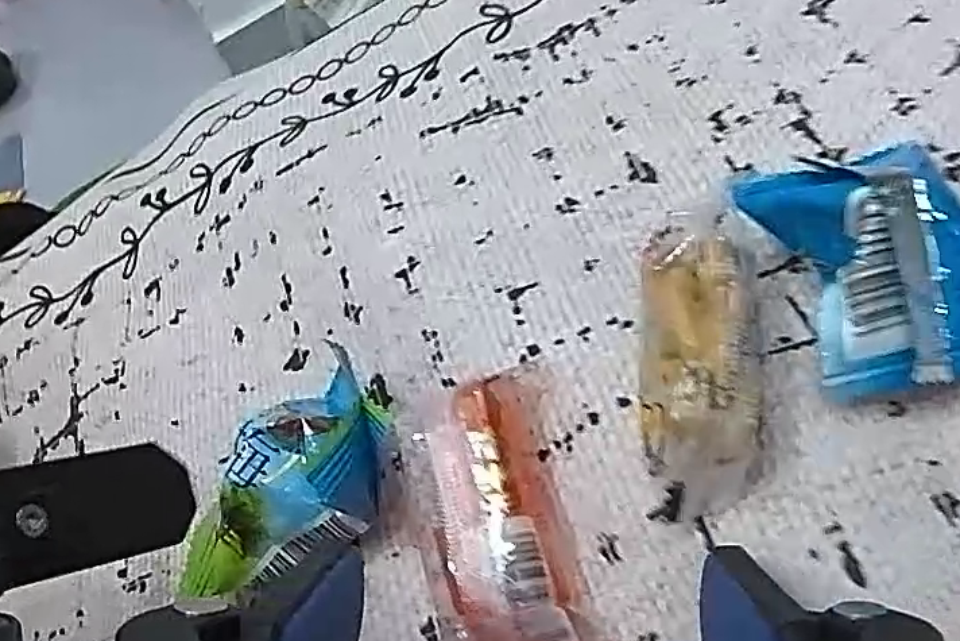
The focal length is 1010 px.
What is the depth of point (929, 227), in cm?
17.1
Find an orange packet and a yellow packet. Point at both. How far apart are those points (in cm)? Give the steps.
Orange packet: pixel (508, 531), depth ≈ 17.8 cm
Yellow packet: pixel (703, 363), depth ≈ 17.4 cm
Difference in the image plane ≈ 4.5 cm
Depth difference = 17.8 - 17.4 = 0.4 cm
Straight-line distance = sqrt(difference in the image plane^2 + depth difference^2) = sqrt(4.5^2 + 0.4^2) = 4.5 cm
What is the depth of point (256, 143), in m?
0.304
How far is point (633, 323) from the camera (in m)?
0.208
